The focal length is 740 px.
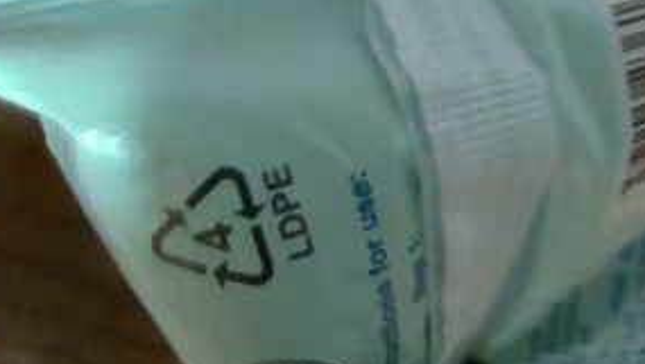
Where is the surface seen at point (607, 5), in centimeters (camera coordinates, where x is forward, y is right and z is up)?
(8.3, 3.3, 2.0)

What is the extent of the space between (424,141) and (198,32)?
0.084 ft

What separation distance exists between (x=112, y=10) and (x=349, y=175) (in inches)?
1.12

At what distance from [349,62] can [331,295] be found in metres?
0.024

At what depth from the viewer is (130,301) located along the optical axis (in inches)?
3.49

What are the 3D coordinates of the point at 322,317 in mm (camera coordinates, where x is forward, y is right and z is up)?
(73, 0, -13)

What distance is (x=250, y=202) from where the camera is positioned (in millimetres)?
72

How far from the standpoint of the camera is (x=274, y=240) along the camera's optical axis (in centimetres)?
7.2

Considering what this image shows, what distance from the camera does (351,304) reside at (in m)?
0.074

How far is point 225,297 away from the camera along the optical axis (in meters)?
0.072

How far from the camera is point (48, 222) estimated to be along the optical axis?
0.267 feet

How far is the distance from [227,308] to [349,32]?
0.030 metres

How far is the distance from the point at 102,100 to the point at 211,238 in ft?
0.057

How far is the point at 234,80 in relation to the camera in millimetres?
73

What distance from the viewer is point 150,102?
73mm

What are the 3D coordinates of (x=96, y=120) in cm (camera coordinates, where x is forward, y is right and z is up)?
(7.3, -2.2, 0.6)

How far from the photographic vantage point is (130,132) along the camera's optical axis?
7.3cm
